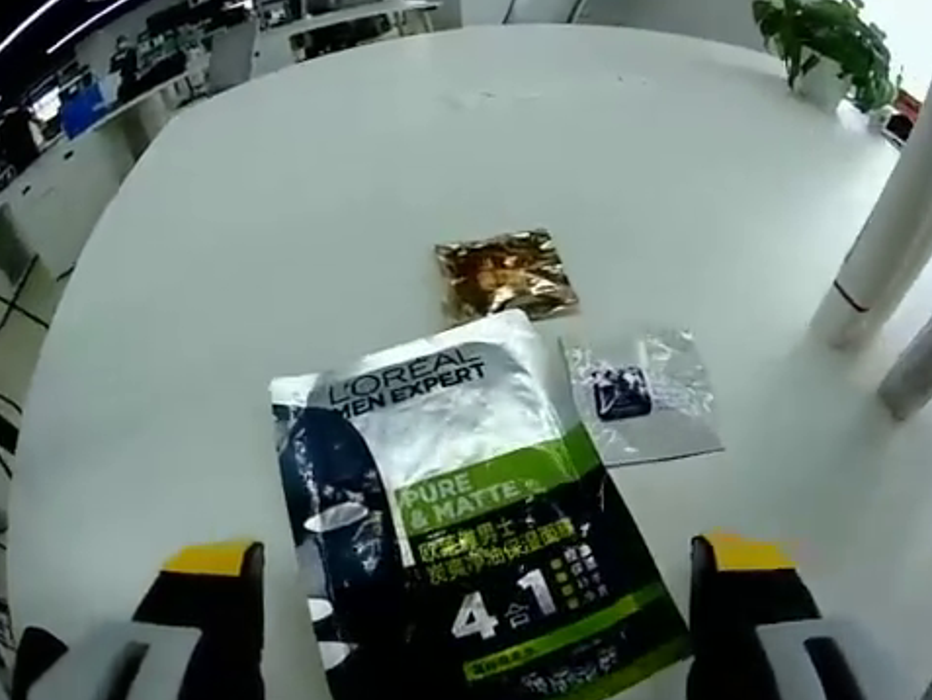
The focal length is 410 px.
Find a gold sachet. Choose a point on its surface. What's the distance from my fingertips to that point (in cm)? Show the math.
Where the fingertips would meet: at (465, 517), depth ~ 12.4 cm
Gold sachet: at (507, 272), depth ~ 20.7 cm
Ahead = object depth - fingertip depth = 20.7 - 12.4 = 8.3 cm
Right of the fingertips ~ 2.0 cm
Down from the fingertips ~ -9.3 cm
Straight-line distance = sqrt(ahead**2 + right**2 + down**2) = sqrt(8.3**2 + 2.0**2 + (-9.3)**2) = 12.6 cm
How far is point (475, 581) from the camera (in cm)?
12.1
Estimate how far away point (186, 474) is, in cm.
14.9
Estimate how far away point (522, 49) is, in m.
0.545
